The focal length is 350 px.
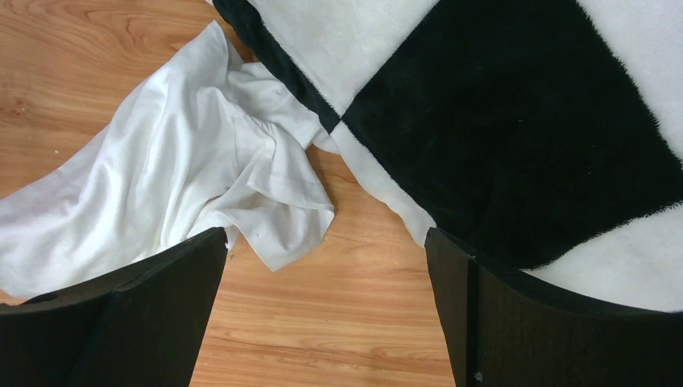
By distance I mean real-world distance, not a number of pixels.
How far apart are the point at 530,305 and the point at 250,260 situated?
12.36 inches

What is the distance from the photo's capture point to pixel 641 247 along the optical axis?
0.590 feet

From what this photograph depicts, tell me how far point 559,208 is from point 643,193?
3.7 cm

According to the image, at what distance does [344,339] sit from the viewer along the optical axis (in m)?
0.359

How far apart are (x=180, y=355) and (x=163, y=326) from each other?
1.6 centimetres

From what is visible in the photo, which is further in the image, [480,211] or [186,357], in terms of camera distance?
[480,211]

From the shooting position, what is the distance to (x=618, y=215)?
179mm

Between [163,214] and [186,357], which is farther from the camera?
[163,214]

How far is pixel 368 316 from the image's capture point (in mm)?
359

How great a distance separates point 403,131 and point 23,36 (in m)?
0.384

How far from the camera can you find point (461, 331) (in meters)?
0.109

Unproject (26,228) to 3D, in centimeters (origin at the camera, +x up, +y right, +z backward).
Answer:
(-2.6, -22.1, -24.3)

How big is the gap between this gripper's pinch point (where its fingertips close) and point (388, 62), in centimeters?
10.6

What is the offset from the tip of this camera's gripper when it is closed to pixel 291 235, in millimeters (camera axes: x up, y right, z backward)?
(-21, -37, -169)

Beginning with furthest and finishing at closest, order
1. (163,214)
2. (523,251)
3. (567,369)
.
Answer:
(163,214)
(523,251)
(567,369)

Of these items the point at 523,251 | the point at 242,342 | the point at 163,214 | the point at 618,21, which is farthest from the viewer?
the point at 242,342

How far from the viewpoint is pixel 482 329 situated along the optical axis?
3.68 inches

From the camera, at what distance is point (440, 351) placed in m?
0.363

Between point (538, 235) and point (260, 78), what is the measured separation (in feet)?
0.867

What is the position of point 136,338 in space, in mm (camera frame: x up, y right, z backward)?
(-36, -50, -85)

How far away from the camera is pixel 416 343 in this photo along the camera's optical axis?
0.362 metres

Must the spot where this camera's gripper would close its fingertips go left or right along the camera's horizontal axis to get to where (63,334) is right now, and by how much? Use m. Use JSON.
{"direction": "left", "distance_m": 0.044}

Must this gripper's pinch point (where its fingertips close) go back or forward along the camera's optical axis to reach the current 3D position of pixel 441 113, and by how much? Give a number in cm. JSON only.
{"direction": "forward", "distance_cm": 4.1}

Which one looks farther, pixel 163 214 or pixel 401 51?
pixel 163 214

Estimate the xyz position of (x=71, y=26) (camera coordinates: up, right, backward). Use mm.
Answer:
(162, -261, -335)

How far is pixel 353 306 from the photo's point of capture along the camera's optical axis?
35.8cm

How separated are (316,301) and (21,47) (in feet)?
1.255
